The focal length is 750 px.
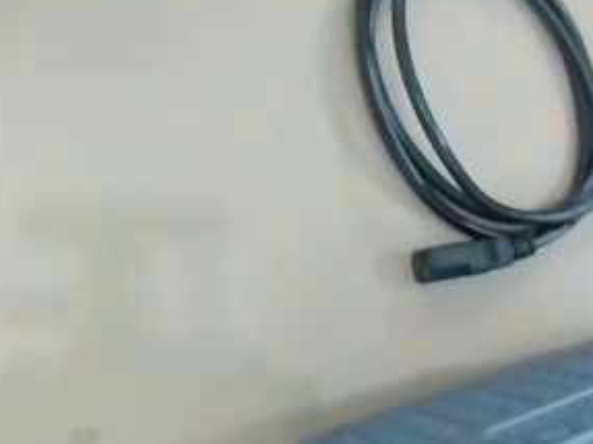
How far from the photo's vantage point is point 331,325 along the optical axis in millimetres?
335

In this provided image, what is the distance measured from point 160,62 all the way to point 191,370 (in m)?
0.134

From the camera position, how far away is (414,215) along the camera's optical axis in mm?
350

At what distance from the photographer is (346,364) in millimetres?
337

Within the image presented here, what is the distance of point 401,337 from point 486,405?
0.054 meters

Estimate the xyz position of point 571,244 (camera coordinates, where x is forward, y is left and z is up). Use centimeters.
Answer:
(37.7, -14.4, -1.0)

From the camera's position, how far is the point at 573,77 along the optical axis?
37.8 centimetres

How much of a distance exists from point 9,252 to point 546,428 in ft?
0.726

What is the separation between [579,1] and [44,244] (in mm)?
306

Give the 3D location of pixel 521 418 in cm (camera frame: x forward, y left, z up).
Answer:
(27.7, -8.8, -7.4)

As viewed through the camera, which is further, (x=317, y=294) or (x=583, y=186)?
(x=583, y=186)

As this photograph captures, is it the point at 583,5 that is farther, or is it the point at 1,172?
the point at 583,5

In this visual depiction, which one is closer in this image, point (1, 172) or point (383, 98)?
point (1, 172)

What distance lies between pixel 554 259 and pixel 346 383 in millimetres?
129

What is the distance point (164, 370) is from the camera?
31.2cm

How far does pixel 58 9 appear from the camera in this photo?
30.6cm

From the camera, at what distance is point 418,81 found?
0.354 metres

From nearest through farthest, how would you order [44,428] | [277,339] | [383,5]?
[44,428], [277,339], [383,5]

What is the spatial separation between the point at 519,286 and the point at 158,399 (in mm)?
185

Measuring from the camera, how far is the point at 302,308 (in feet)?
1.089

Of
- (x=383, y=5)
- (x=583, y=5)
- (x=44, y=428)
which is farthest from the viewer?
(x=583, y=5)

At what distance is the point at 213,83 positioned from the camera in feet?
1.066

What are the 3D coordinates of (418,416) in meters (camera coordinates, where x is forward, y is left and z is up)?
(0.320, -0.054, -0.084)
